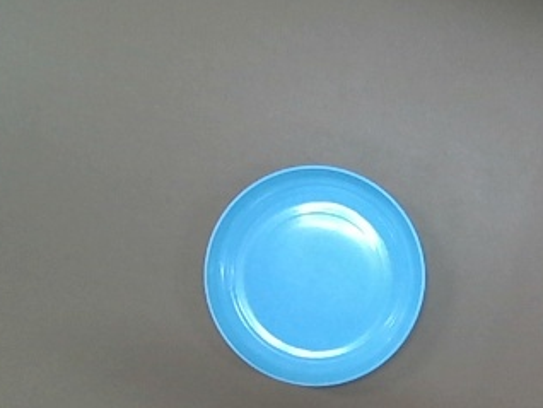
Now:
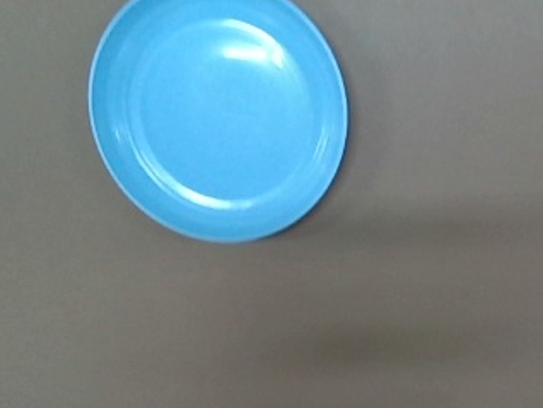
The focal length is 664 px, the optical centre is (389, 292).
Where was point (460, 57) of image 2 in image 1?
[519, 289]
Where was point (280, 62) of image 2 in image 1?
[375, 249]
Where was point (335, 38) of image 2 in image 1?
[425, 246]
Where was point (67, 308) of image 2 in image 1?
[113, 398]
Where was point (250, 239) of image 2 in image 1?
[304, 386]
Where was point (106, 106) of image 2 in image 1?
[224, 243]
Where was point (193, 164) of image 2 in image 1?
[276, 309]
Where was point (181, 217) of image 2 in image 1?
[251, 350]
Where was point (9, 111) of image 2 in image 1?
[136, 221]
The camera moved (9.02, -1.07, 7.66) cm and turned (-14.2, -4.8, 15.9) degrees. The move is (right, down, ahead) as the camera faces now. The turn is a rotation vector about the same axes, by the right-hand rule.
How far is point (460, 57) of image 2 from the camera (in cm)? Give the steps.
Match in image 1: (519, 289)
Lens distortion: small
Without the rotation = (519, 289) rotated by (14.2, 4.8, -15.9) degrees = (554, 75)
Shift in x = 554 − 460 = 94 px
Pixels from centre = 554 − 389 = 165 px
Depth = (focal length × move right − pixels from centre × move ahead) ÷ shift = (664 × 9.02 − 165 × 7.66) ÷ 94 = (5989.28 − 1263.9) ÷ 94 = 4725.38 ÷ 94 = 50.3 cm
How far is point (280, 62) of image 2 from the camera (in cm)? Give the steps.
Match in image 1: (375, 249)
Lens distortion: small
Without the rotation = (375, 249) rotated by (14.2, 4.8, -15.9) degrees = (396, 77)
Shift in x = 396 − 280 = 116 px
Pixels from centre = 396 − 389 = 7 px
Depth = (focal length × move right − pixels from centre × move ahead) ÷ shift = (664 × 9.02 − 7 × 7.66) ÷ 116 = (5989.28 − 53.62) ÷ 116 = 5935.66 ÷ 116 = 51.2 cm
